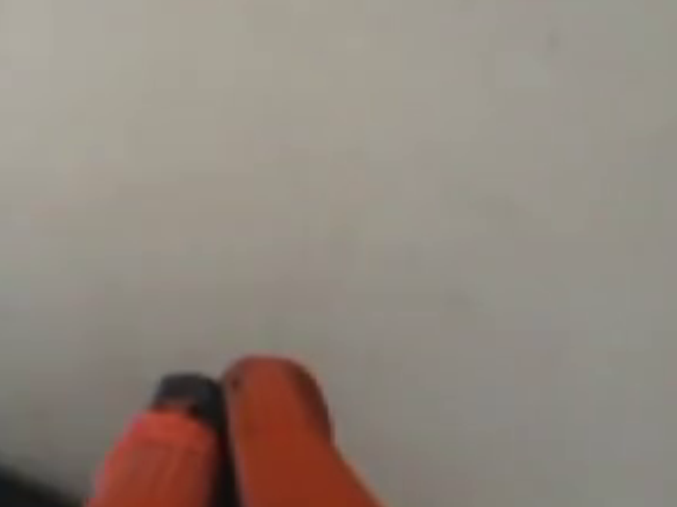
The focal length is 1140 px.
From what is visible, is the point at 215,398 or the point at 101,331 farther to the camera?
the point at 101,331

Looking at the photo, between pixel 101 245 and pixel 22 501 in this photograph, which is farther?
pixel 101 245

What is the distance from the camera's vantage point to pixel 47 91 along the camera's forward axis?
0.405 metres

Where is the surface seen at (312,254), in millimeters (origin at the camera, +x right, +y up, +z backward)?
(-8, 0, -366)

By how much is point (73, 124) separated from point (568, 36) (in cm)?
17.3

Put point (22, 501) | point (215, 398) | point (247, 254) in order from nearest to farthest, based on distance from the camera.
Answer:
point (215, 398) → point (22, 501) → point (247, 254)

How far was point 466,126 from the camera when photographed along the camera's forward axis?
1.242ft

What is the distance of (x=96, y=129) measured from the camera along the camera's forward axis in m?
0.396

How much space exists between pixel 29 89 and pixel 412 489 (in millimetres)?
197

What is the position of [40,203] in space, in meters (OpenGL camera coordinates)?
(-0.102, 0.017, -0.385)

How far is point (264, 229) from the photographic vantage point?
372mm

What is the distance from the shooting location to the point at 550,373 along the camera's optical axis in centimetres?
34.1

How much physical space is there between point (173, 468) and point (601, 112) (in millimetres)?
302

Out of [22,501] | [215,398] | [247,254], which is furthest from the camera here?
[247,254]

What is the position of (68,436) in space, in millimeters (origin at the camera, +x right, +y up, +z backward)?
(-83, -56, -351)

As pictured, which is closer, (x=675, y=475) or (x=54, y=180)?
(x=675, y=475)

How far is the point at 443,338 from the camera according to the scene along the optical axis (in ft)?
1.146

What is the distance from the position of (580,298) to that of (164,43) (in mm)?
171

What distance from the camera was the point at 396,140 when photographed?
37.9cm

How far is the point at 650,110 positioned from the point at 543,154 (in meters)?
0.036

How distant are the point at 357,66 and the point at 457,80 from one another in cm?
3.4

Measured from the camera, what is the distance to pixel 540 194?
0.365m

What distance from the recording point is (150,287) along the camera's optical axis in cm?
36.8
